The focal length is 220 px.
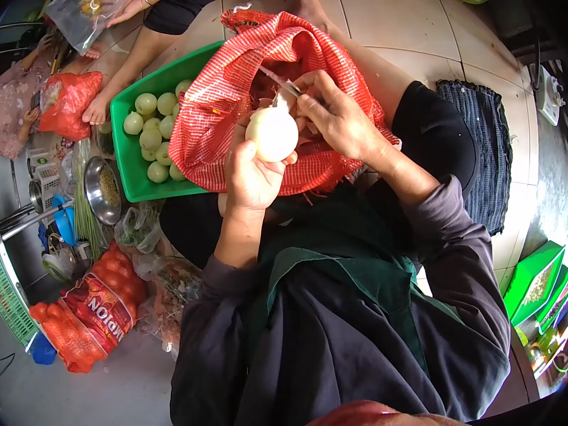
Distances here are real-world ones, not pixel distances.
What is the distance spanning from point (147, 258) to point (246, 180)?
2.169ft

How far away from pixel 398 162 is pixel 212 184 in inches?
10.72

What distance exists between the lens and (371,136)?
22.4 cm

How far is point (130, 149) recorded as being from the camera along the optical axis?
1.566ft

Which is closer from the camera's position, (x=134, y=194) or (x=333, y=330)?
(x=333, y=330)

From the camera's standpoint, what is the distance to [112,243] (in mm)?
694

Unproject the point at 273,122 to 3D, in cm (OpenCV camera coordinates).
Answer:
(-1.0, -10.0, 22.6)

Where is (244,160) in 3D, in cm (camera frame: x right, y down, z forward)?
(-4.1, -5.5, 22.3)

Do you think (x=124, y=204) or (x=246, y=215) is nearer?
(x=246, y=215)

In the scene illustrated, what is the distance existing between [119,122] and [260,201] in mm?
497

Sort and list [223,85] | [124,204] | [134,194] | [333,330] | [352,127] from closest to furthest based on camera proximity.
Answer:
1. [333,330]
2. [352,127]
3. [223,85]
4. [134,194]
5. [124,204]

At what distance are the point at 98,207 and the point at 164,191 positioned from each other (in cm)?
40.9

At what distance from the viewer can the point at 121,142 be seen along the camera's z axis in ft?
1.470

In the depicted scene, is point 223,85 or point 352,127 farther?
point 223,85

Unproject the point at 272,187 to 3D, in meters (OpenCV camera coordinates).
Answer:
(-0.016, -0.034, 0.293)

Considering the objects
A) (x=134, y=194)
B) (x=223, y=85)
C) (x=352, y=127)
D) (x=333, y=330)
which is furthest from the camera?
(x=134, y=194)

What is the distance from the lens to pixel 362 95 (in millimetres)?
274

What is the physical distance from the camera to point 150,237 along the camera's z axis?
55.1cm

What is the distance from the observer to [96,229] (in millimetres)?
664

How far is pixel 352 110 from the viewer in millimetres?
215

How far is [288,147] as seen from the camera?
0.808 ft

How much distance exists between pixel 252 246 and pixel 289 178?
116 millimetres

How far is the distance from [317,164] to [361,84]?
145 millimetres
